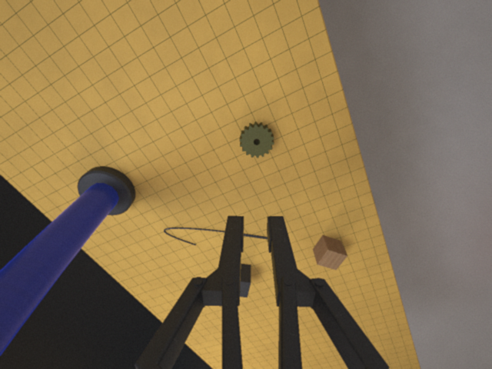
Horizontally, the spot at pixel [287, 57] is offset from the gripper to the right.
Relative to my fingers, the cube located at [329, 252] is on my right.
For the fingers to line up with the gear, the hand should shift 1.2 cm right.
The along-axis distance from the fingertips to the gear works out to 21.7 cm.
Relative to the gripper's fingertips, the spot at pixel [5, 119] is positioned 37.4 cm left, 0.2 cm up and 23.8 cm forward.
The vertical component of the cube located at [329, 252]'s offset from the gripper axis, in the wrist image, is 22.4 cm down.
